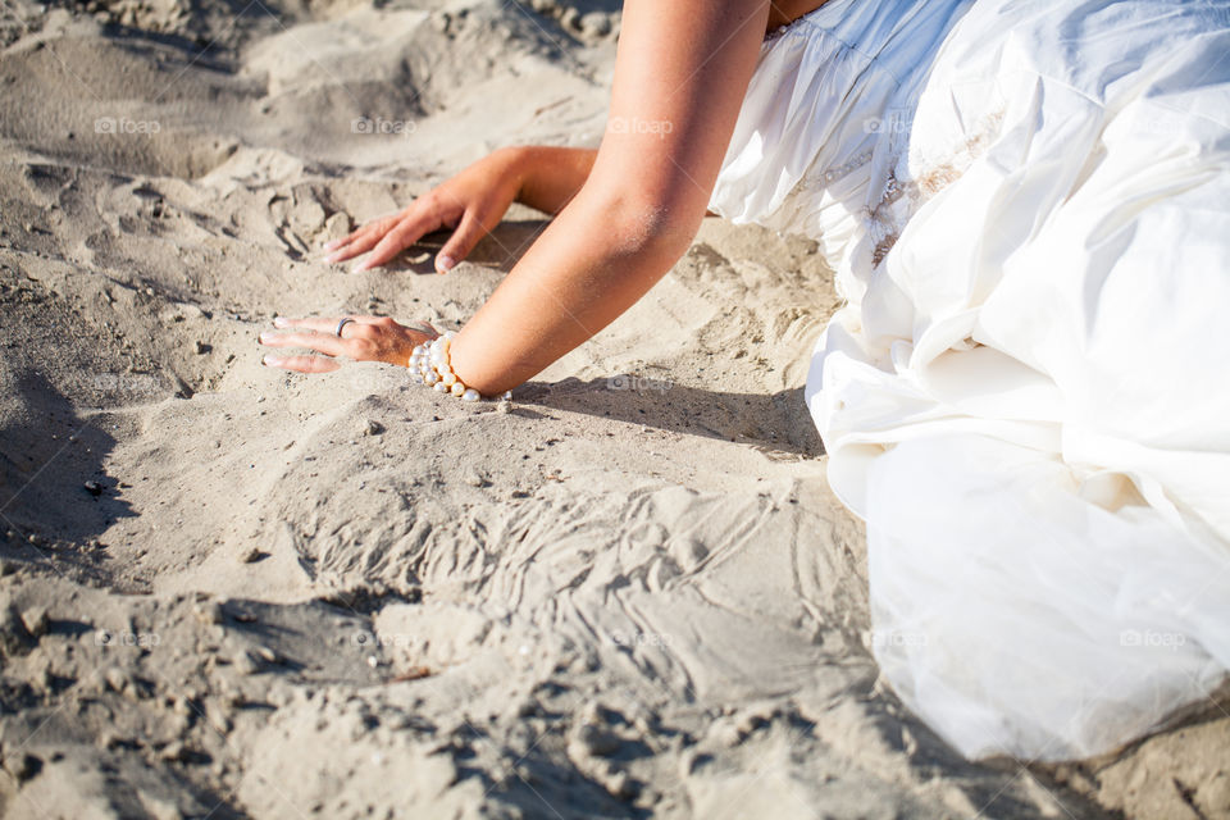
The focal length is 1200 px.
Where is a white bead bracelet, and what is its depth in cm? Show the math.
Pixel: (441, 369)
Endpoints: (415, 347), (506, 400)
Size in the image = √((506 − 415)² + (400 − 347)²) = 105 px
Physical size ≈ 7.5 cm
Depth = focal length × physical size ÷ size in the image = 1200 × 7.5 ÷ 105 = 85.7 cm
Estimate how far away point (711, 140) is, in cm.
74.1
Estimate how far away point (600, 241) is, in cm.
76.2
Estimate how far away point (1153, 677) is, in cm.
62.4
